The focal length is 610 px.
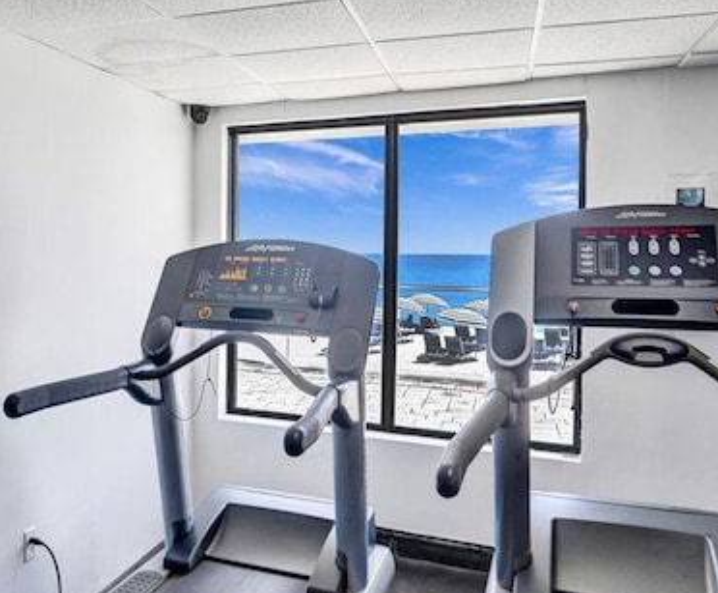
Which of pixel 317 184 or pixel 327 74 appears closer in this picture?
pixel 327 74

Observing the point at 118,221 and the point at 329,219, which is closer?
the point at 118,221

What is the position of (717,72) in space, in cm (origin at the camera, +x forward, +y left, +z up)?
(265, -153, 97)

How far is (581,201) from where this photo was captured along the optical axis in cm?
288

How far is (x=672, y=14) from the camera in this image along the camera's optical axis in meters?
2.08

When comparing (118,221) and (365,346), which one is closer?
(365,346)

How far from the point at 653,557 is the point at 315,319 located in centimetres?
138

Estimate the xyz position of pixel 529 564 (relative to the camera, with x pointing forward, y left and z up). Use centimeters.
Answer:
(210, -56, -88)

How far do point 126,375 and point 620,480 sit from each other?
2183 mm

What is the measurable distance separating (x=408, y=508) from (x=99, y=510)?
1466mm

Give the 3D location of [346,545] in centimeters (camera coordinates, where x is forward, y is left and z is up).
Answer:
(237, 5, -94)

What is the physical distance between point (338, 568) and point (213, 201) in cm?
202

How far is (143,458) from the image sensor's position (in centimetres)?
301

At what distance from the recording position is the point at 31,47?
2.24 m

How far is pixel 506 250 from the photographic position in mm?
1934

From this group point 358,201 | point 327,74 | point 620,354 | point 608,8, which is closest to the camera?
point 620,354

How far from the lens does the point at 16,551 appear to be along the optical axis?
7.48 feet

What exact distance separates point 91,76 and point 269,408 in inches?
77.1

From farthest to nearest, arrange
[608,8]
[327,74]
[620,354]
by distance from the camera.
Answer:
[327,74] > [608,8] > [620,354]

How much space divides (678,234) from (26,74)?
230 centimetres

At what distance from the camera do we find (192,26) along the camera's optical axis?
213cm

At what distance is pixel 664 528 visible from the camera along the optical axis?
2174mm

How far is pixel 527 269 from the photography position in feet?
6.12
